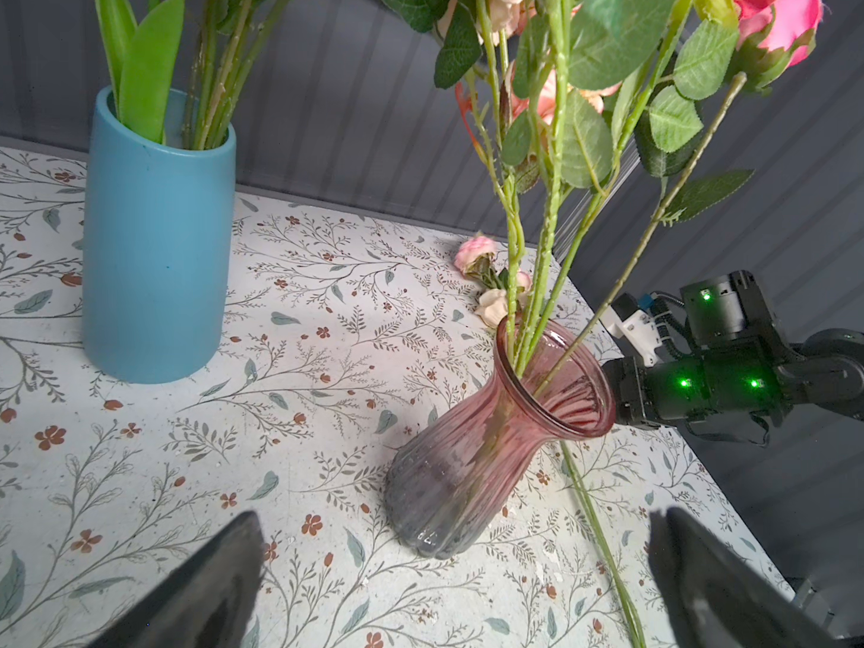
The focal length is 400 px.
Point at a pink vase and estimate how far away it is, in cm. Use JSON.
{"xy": [456, 470], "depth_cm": 30.8}
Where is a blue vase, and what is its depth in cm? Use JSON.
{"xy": [160, 192], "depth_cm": 23.9}
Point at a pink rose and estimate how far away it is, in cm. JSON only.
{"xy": [797, 4], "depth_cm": 24.7}
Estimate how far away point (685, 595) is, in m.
0.082
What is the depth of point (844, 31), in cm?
61.2
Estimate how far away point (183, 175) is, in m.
0.240
